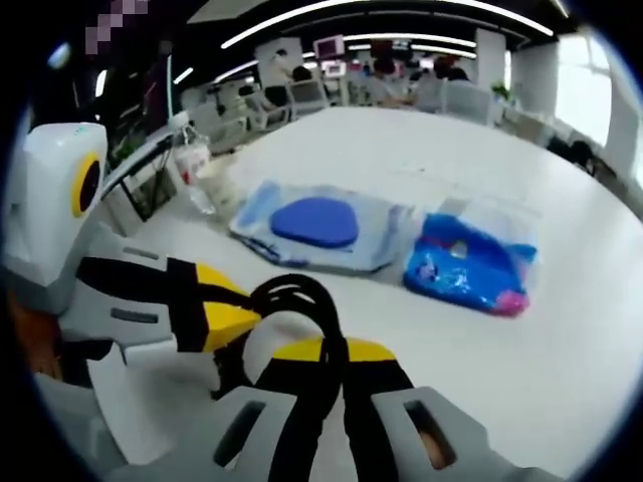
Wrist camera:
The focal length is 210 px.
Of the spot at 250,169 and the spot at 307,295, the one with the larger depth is the spot at 250,169.
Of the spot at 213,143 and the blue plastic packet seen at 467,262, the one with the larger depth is the spot at 213,143.
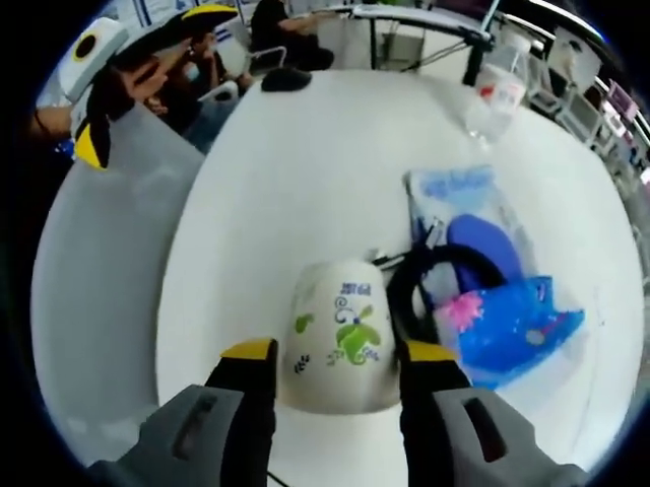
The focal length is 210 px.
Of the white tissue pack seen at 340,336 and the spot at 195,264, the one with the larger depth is the spot at 195,264.
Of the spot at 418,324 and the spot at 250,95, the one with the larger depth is the spot at 250,95.
